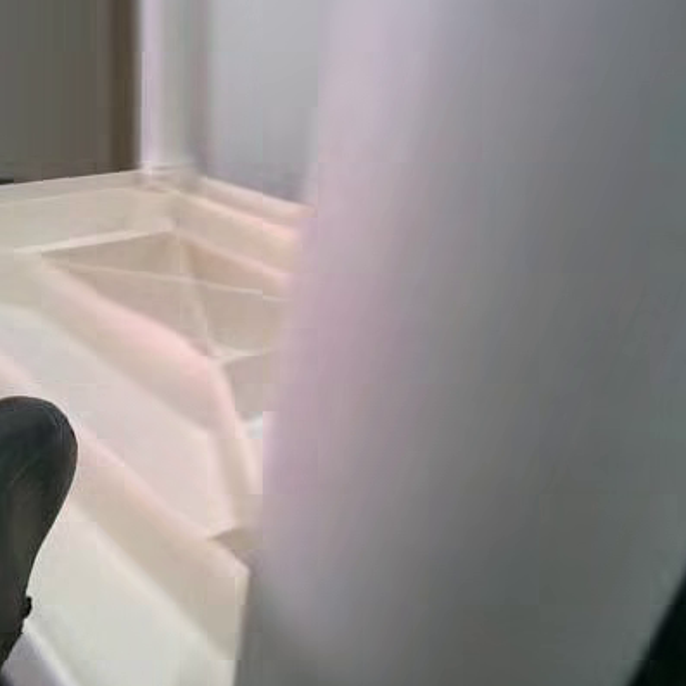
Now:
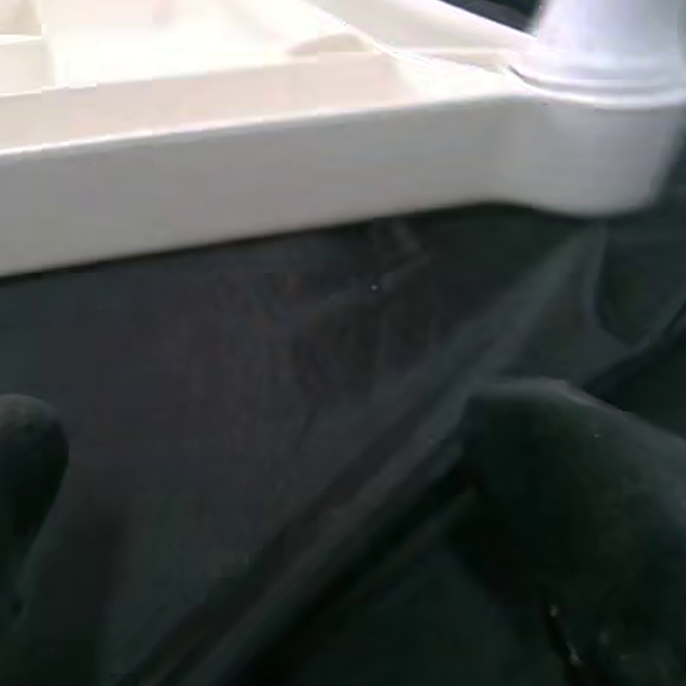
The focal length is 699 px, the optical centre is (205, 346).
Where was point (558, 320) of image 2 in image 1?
out of view
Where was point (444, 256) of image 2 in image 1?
out of view
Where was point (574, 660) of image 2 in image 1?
on the gripper
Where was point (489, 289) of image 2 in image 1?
out of view
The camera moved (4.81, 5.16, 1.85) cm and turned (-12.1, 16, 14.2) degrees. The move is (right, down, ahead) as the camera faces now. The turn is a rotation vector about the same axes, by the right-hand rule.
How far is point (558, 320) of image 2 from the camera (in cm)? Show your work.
In image 1: out of view, so can't triangulate
Depth ~ 14.0 cm
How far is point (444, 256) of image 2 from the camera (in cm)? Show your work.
In image 1: out of view, so can't triangulate
Depth ~ 16.0 cm
